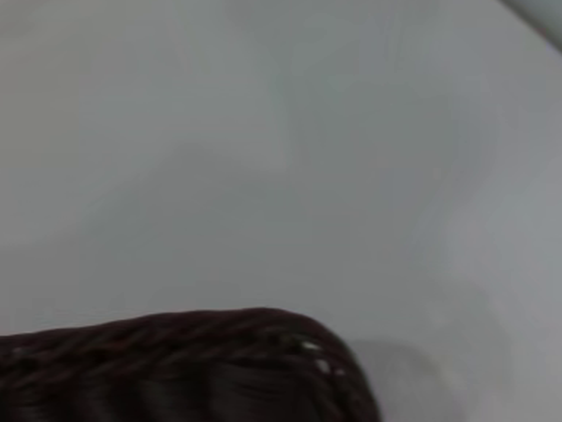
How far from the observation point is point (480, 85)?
1.393ft

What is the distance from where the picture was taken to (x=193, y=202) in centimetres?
40.5

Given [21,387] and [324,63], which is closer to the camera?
[21,387]

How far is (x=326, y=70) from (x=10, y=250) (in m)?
0.17

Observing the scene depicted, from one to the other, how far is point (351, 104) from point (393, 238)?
0.07 meters

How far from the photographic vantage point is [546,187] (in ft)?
1.31

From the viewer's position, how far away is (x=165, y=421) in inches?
12.61

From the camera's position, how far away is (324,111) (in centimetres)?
42.2

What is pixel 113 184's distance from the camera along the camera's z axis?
1.354ft

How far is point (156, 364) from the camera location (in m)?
0.29

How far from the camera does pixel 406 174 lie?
1.331 ft

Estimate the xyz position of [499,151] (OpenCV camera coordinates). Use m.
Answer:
(0.100, -0.027, 0.409)

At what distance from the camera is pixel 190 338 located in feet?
0.94

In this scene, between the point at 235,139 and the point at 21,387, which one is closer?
the point at 21,387

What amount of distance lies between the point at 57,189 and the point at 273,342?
0.566ft

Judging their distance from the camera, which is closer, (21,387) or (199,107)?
(21,387)

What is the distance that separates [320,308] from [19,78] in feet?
0.63

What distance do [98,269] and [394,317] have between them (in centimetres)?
13.3

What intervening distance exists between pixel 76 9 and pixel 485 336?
0.857 ft

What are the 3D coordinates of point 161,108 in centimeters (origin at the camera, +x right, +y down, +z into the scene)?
(-5.8, -4.9, 42.8)

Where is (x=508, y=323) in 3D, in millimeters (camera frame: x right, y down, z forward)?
(96, 47, 373)
